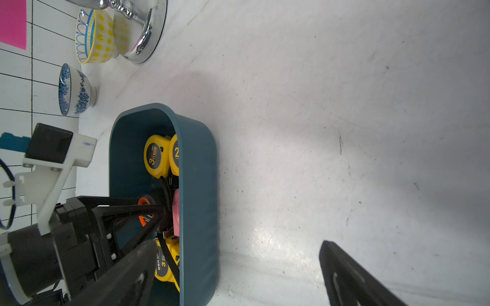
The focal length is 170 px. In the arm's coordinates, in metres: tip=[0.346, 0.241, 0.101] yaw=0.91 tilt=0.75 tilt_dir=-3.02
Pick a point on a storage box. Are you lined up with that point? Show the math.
Storage box: at (196, 185)
Spot straight below the gripper: (288, 212)
Gap right in the image ≈ -0.083 m
Gap up in the image ≈ 0.023 m
Image right, in the arm's axes = (cos(yaw), sin(yaw)) = (cos(0.91), sin(0.91)) = (0.614, 0.790)
Image up, in the arm's axes = (-sin(yaw), cos(yaw)) = (-0.790, 0.614)
Move = gap right · image right + gap up · image up = -0.083 · (0.614, 0.790) + 0.023 · (-0.790, 0.614) = (-0.069, -0.051) m
Goal = tip + move = (0.346, 0.241) + (-0.069, -0.051) = (0.277, 0.190) m
Length of the move = √((-0.069)² + (-0.051)²) = 0.086 m
Lined up (within 0.02 m)? 0.086 ≥ 0.02, so no
